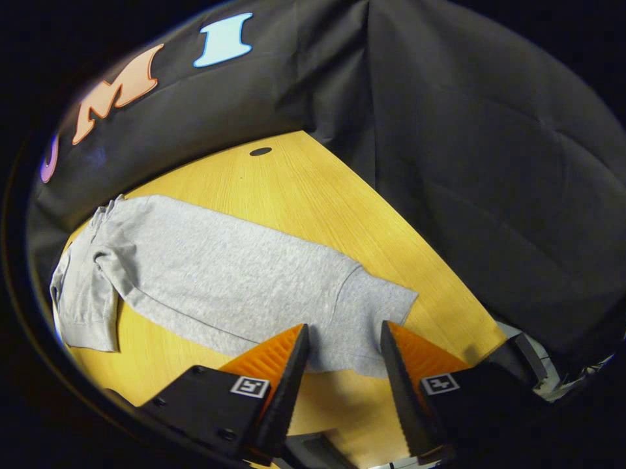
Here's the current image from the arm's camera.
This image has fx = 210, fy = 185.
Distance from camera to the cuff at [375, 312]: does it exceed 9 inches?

No.

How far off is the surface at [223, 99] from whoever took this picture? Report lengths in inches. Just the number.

17.1

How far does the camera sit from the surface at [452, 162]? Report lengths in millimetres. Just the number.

462

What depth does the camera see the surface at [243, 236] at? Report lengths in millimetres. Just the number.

236

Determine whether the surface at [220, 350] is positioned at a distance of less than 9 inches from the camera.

Yes.

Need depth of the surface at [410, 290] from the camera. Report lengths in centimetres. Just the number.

15.6

